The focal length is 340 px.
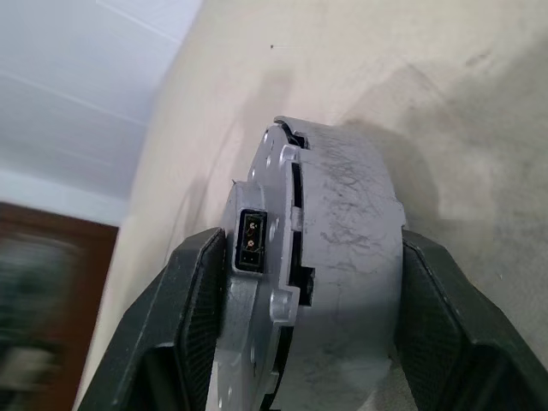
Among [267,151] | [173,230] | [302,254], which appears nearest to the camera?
[302,254]

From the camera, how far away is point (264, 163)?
0.11 meters

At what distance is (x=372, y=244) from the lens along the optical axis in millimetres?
77

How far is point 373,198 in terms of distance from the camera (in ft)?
0.28

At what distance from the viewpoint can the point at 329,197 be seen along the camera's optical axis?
0.08m

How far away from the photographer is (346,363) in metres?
0.08

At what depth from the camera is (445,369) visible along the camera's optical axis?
6.4 centimetres

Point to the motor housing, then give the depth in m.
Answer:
(257, 290), 0.087 m

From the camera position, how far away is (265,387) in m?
0.08

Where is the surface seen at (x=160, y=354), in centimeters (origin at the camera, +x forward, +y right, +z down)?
(6.0, -2.0, 2.7)

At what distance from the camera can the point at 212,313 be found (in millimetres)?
82

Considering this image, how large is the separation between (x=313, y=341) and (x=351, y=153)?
0.169ft

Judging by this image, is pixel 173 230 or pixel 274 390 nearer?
pixel 274 390

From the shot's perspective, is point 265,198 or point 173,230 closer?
point 265,198

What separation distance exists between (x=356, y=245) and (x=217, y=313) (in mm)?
40

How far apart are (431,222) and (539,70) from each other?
0.04 metres

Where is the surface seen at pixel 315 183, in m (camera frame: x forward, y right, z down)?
(0.082, 0.011, -0.005)

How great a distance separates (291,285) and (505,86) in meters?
0.07
